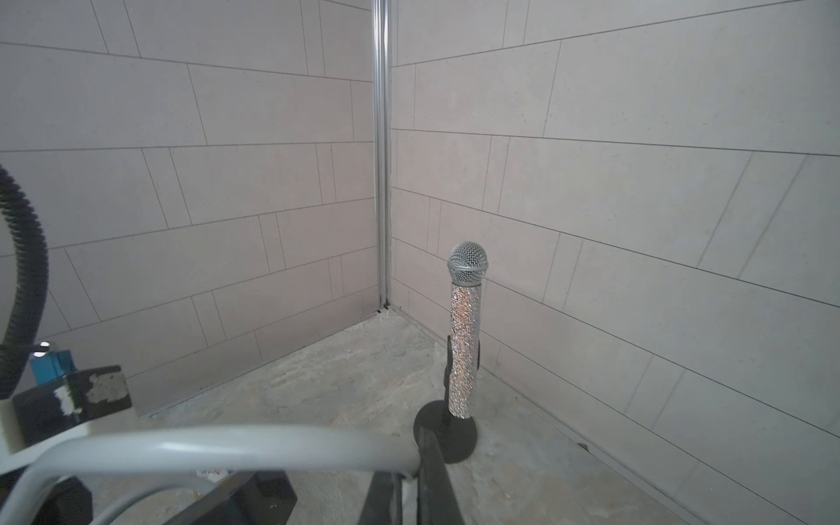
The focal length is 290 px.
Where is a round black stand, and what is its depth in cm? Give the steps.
Location: (456, 431)
Opposite edges: (417, 414), (473, 449)
Size in the image = √((473 − 417)² + (449 − 414)²) = 66 px
Physical size ≈ 11.3 cm
Depth = focal length × physical size ÷ size in the image = 290 × 11.3 ÷ 66 = 49.7 cm
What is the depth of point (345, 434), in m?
0.071
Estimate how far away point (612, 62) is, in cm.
37.5
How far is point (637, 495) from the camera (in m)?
0.448
